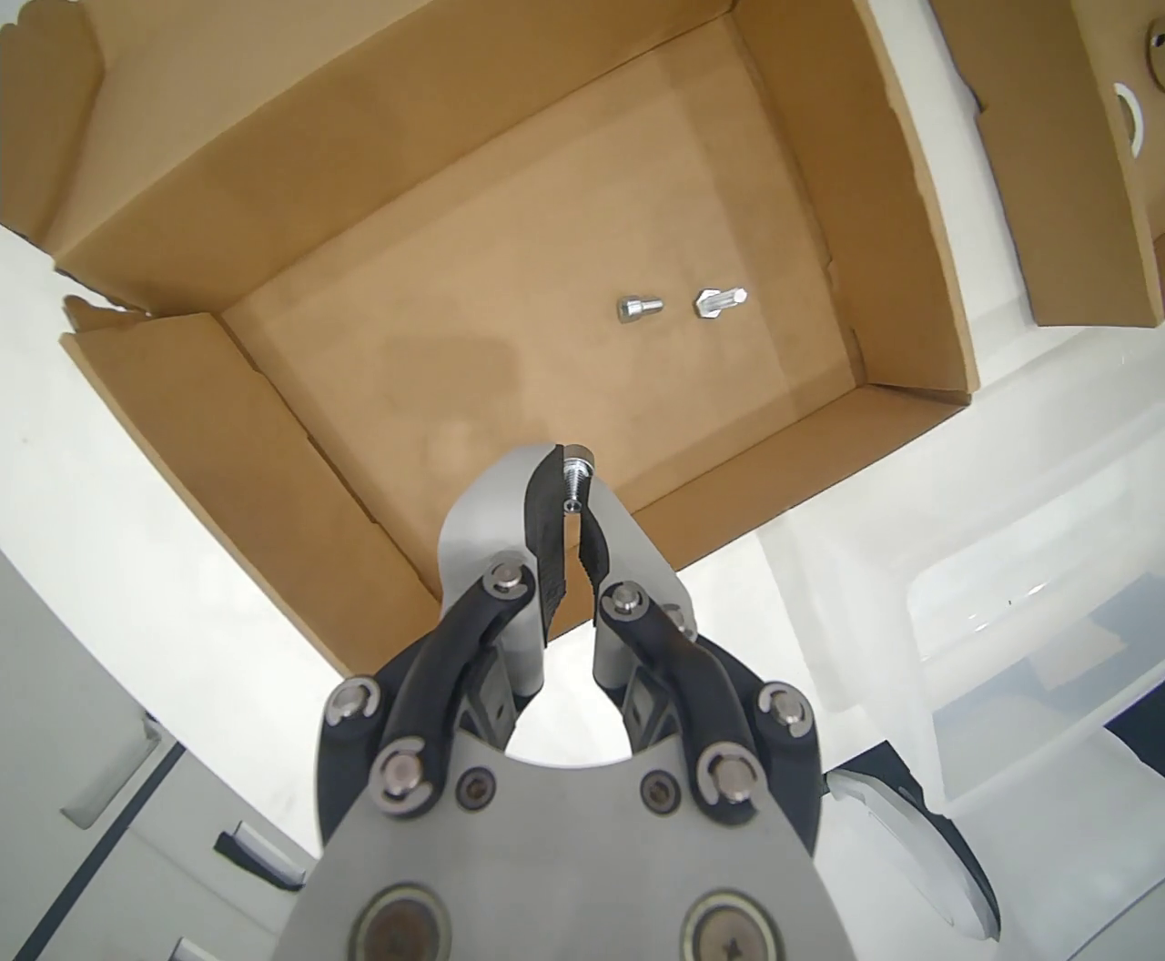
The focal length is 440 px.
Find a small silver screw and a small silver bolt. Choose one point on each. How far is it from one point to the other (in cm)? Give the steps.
Small silver screw: at (710, 301), depth: about 22.4 cm
Small silver bolt: at (633, 308), depth: about 21.7 cm
Gap across the image: about 4.2 cm
Depth gap = 22.4 - 21.7 = 0.7 cm
Straight-line distance = sqrt(gap across the image^2 + depth gap^2) = sqrt(4.2^2 + 0.7^2) = 4.3 cm
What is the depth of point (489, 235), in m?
0.211
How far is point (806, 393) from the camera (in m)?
0.249
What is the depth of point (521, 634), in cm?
9.0
